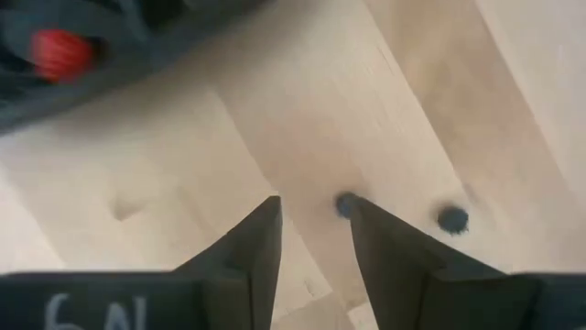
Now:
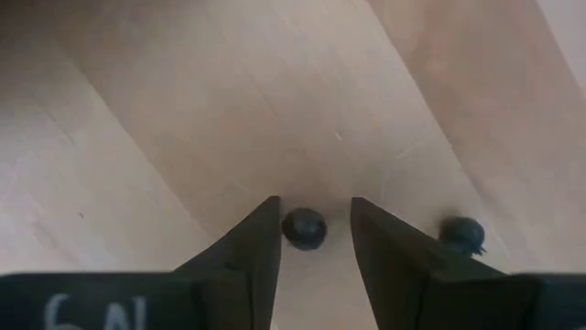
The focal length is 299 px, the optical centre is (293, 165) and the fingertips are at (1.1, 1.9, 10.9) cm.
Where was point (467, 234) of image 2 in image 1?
[456, 218]
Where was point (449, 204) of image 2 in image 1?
[446, 199]
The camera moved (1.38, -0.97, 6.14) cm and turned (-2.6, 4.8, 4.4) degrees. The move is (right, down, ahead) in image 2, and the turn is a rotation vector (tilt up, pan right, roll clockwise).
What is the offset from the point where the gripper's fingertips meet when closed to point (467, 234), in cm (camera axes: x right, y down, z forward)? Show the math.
Same point in image 1: (456, 218)
Lens distortion: small
Without the rotation = (456, 218) rotated by (2.6, -4.8, -4.4) degrees = (427, 191)
Disparity in y = 191 − 234 = -43 px
Pixels from centre = 191 − 165 = 26 px
Depth = (focal length × move down − pixels from centre × move ahead) ÷ disparity = (299 × (-0.97) − 26 × 6.14) ÷ (-43) = (-290.03 − 159.64) ÷ (-43) = -449.67 ÷ (-43) = 10.5 cm
Right of the camera = (x − centre x) × depth ÷ focal length = (467 − 293) × 10.5 ÷ 299 = 6.1 cm
Down from the camera = (y − centre y) × depth ÷ focal length = (234 − 165) × 10.5 ÷ 299 = 2.4 cm
From the fingertips = (right, down, depth) − fingertips = (6.1, 2.4, 10.5) − (1.1, 1.9, 10.9) = (5.0, 0.5, -0.4) cm
Between the fingers? no
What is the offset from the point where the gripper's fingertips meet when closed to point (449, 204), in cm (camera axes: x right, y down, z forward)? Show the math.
Same point in image 1: (446, 199)
Lens distortion: small
Without the rotation = (446, 199) rotated by (2.6, -4.8, -4.4) degrees = (417, 174)
Disparity in x = 417 − 449 = -32 px
Pixels from centre = 417 − 293 = 124 px
Depth = (focal length × move right − pixels from centre × move ahead) ÷ disparity = (299 × 1.38 − 124 × 6.14) ÷ (-32) = (412.62 − 761.36) ÷ (-32) = -348.74 ÷ (-32) = 10.9 cm
Right of the camera = (x − centre x) × depth ÷ focal length = (449 − 293) × 10.9 ÷ 299 = 5.7 cm
Down from the camera = (y − centre y) × depth ÷ focal length = (204 − 165) × 10.9 ÷ 299 = 1.4 cm
From the fingertips = (right, down, depth) − fingertips = (5.7, 1.4, 10.9) − (1.1, 1.9, 10.9) = (4.6, -0.5, 0.0) cm
Between the fingers? maybe
